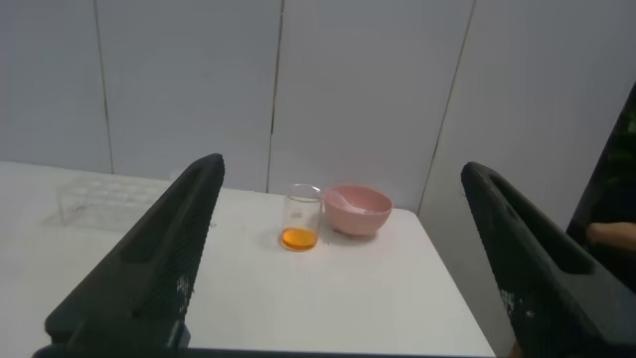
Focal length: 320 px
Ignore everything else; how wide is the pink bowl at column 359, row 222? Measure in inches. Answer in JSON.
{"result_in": 5.7}
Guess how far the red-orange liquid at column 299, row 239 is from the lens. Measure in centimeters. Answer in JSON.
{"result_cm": 62.0}
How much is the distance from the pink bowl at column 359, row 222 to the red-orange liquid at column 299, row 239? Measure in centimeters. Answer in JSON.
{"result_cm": 12.1}
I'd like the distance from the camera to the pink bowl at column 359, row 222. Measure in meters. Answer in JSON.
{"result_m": 0.634}
